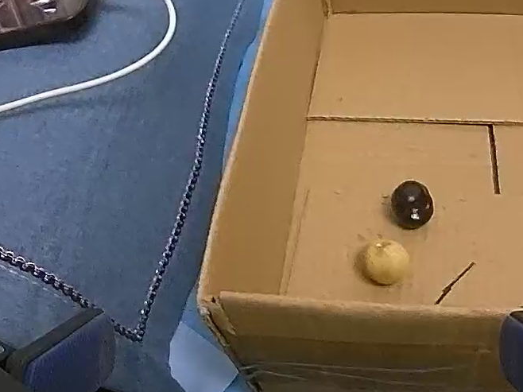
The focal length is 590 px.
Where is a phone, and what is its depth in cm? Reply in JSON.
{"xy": [2, 25], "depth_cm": 33.6}
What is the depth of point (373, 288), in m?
0.343
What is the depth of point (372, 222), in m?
0.375
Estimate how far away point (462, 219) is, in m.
0.367
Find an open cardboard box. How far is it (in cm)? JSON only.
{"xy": [248, 133], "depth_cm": 30.6}
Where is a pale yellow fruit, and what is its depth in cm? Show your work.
Position in the image: (383, 261)
Endpoints: (357, 256), (408, 268)
Size in the image = √((408 − 357)² + (268 − 256)²) = 52 px
Actual size ≈ 3.0 cm
Distance = focal length × actual size / size in the image = 590 × 3.0 / 52 = 34.0 cm
